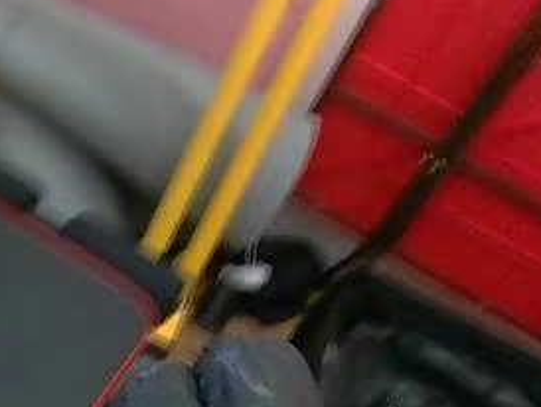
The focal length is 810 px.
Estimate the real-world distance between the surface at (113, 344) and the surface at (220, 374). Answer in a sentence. Between the surface at (113, 344) and the surface at (220, 374), the distance is 73.0 centimetres.
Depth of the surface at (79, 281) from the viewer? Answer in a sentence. Along the camera's viewing axis, the surface at (79, 281) is 82.8 centimetres out.
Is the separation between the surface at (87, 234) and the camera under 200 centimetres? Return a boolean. True
